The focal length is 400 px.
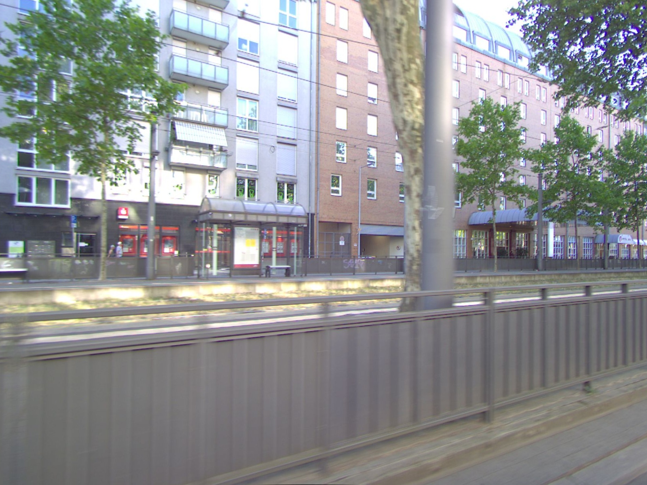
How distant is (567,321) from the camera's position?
356cm

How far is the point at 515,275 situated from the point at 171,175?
23530 mm

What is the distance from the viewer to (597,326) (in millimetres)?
3903

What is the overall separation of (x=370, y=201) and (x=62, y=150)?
2587cm

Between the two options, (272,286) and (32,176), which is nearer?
(272,286)

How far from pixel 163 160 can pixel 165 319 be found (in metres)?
20.4

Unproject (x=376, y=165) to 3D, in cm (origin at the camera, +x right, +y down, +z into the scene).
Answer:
(481, -669, 3627)

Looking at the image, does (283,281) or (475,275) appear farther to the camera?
(475,275)

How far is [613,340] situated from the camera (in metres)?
4.02

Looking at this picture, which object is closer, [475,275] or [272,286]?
[272,286]

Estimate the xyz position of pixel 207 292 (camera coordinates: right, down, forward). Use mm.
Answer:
(-3855, 1580, 13071)

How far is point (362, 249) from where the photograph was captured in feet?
142

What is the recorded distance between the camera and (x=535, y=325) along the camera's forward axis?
330 cm

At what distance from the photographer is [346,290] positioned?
48.3ft

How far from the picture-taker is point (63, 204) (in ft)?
75.8

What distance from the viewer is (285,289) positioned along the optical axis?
1468 cm

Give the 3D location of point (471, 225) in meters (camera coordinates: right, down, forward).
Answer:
(16.00, -1.75, 43.61)

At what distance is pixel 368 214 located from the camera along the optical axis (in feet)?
117

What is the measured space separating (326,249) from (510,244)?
2558cm

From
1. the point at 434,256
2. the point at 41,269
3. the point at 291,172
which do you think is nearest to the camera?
the point at 434,256

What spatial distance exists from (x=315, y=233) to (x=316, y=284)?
17.2 metres

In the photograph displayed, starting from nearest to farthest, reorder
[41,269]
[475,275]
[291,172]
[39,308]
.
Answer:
[39,308] < [41,269] < [475,275] < [291,172]

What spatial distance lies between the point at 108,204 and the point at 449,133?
84.3 feet
